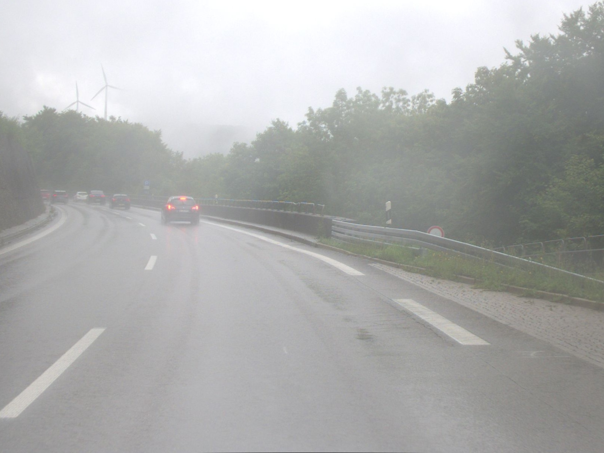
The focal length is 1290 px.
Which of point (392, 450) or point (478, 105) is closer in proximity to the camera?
point (392, 450)

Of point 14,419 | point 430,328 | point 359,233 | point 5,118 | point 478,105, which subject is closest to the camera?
point 14,419

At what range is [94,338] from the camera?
538 inches

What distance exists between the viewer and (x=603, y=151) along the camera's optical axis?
53.2 feet

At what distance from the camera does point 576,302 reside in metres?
18.4

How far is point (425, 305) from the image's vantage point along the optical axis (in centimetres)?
1831

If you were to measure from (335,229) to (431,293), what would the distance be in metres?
22.0

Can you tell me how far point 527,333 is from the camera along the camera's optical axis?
16.2 metres

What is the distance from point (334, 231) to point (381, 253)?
11.6m

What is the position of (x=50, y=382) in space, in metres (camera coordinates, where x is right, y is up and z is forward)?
(-2.03, -1.25, 10.44)

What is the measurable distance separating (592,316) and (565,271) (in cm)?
347

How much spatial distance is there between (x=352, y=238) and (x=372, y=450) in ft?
94.2

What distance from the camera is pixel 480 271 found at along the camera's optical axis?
23066mm

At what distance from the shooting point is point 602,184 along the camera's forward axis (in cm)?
1618

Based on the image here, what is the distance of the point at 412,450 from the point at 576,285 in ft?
39.1

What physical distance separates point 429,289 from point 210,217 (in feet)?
148

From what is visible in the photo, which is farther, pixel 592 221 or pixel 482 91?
pixel 482 91

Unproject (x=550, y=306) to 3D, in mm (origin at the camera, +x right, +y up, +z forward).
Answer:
(3506, -1123, 18266)

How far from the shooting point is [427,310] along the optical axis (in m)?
17.3

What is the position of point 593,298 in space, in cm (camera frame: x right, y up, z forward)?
(414, -101, 1837)

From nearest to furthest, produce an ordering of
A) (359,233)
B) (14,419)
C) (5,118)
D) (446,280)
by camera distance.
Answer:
(14,419) < (446,280) < (359,233) < (5,118)

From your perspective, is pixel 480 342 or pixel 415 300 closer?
pixel 480 342

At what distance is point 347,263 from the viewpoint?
29.0m
